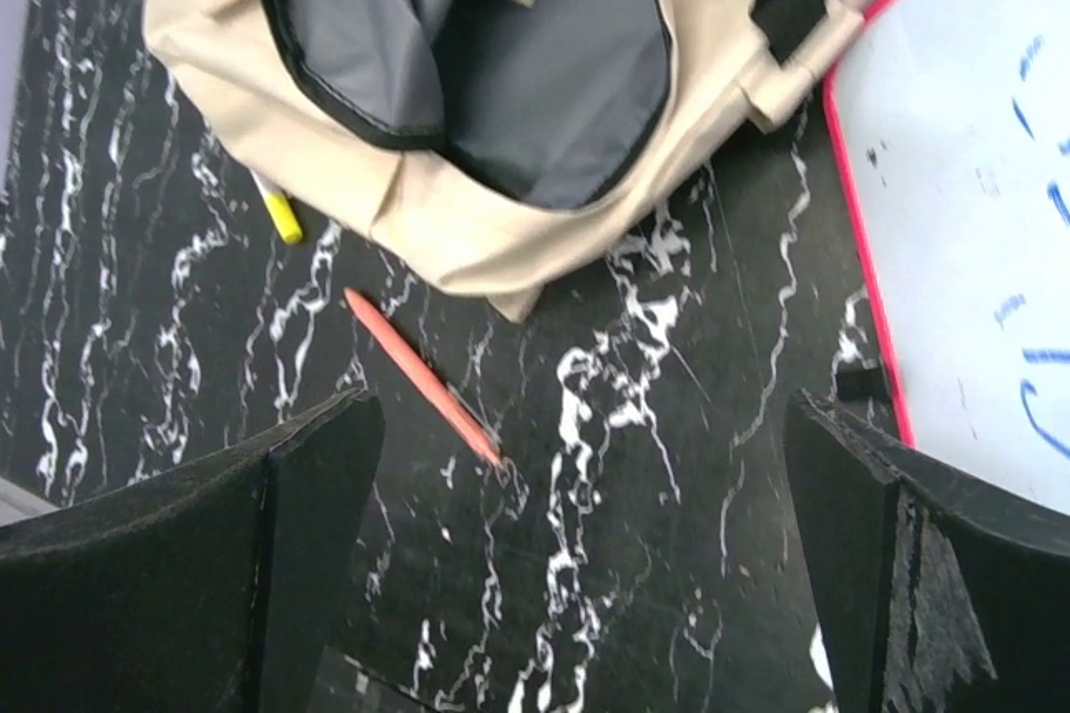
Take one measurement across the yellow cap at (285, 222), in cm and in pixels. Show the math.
Actual span ≈ 3.7 cm
Edges: (272, 192), (296, 244)
Span in the image = √((296 - 272)² + (244 - 192)²) = 57 px
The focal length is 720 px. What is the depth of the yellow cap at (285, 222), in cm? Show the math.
Depth = focal length × actual span / span in the image = 720 × 3.7 / 57 = 46.7 cm
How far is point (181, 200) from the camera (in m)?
0.505
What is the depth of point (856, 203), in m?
0.289
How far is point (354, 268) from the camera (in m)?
0.433
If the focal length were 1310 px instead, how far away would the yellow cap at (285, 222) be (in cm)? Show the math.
Depth = focal length × actual span / span in the image = 1310 × 3.7 / 57 = 85.0 cm
